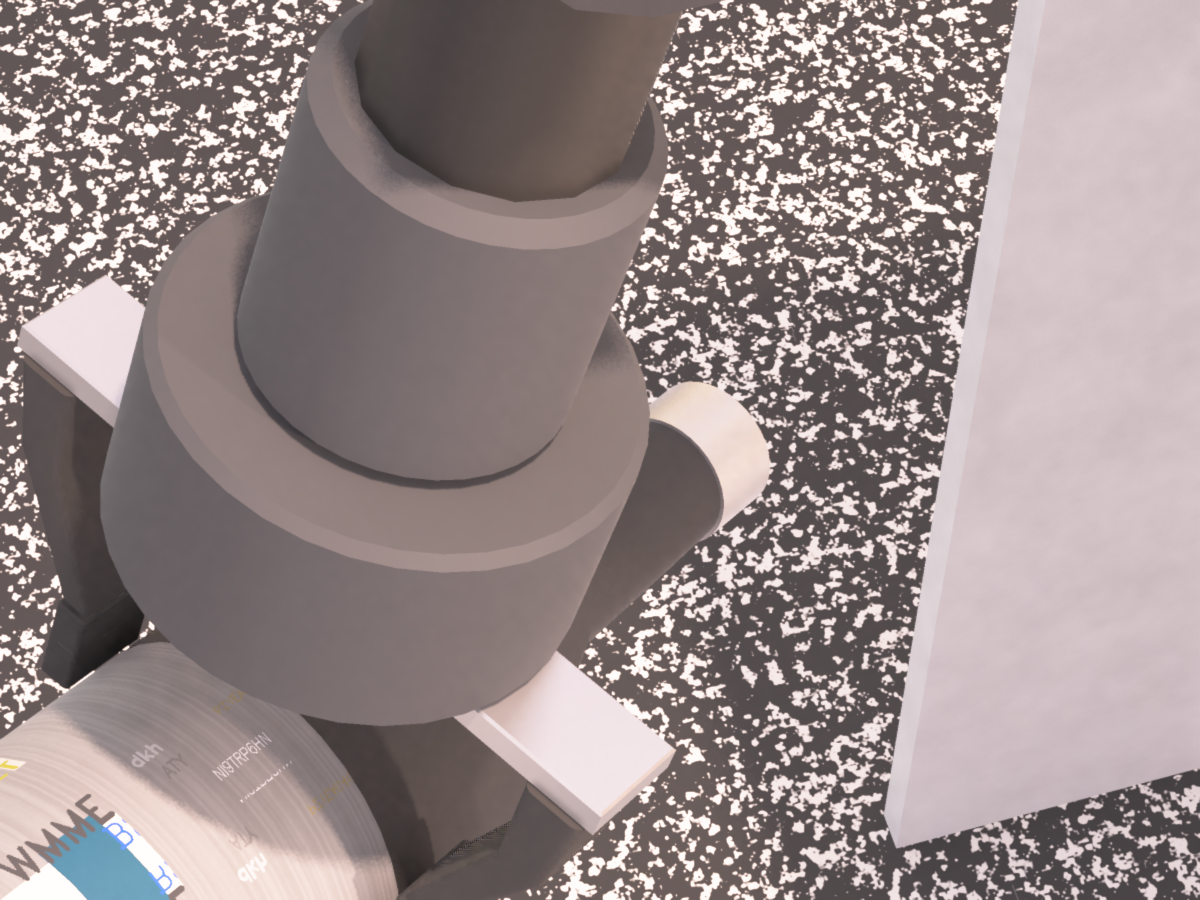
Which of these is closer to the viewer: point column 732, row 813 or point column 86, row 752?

point column 86, row 752

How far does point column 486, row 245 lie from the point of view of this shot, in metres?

0.45

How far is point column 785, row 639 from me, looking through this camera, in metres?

1.74

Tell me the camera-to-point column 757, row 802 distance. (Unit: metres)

1.68

